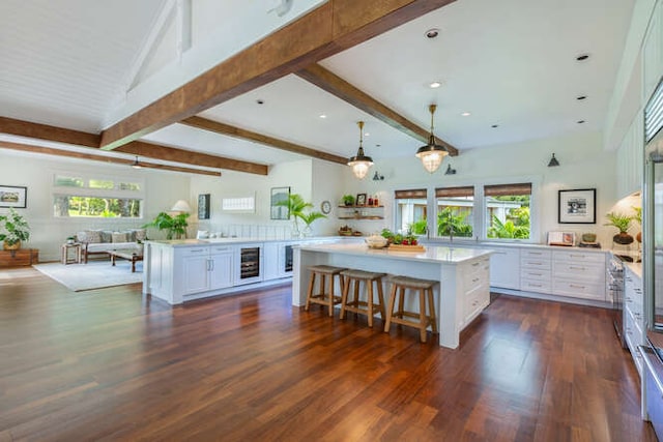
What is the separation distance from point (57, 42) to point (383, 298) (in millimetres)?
4781

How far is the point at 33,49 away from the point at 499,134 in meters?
6.44

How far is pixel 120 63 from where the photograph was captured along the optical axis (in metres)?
4.03

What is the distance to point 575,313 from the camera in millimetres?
4324

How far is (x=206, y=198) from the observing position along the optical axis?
406 inches

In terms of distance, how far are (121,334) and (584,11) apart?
4.92m

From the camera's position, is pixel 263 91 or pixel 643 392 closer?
pixel 643 392

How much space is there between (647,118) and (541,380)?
6.54ft

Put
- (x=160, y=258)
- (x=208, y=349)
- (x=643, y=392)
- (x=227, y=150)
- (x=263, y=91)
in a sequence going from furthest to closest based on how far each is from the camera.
(x=227, y=150), (x=160, y=258), (x=263, y=91), (x=208, y=349), (x=643, y=392)

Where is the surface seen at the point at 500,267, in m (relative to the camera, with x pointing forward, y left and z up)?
(5.45, -2.95, -0.81)

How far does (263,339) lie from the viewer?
323cm

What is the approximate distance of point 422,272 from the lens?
11.9 ft

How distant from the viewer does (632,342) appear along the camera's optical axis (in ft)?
9.09

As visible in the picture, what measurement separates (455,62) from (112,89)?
451cm

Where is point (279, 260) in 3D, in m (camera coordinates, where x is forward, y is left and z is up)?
(5.99, 1.00, -0.75)

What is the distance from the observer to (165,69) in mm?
3783

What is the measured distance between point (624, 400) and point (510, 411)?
0.89m

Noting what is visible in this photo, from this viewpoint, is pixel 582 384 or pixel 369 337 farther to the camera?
pixel 369 337

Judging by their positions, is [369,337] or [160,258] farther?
[160,258]

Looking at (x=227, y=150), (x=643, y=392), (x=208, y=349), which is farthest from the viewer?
(x=227, y=150)

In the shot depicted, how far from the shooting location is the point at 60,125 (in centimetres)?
494

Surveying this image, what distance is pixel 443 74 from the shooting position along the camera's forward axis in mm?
3172

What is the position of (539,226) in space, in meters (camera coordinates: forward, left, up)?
(5.58, -3.70, -0.09)
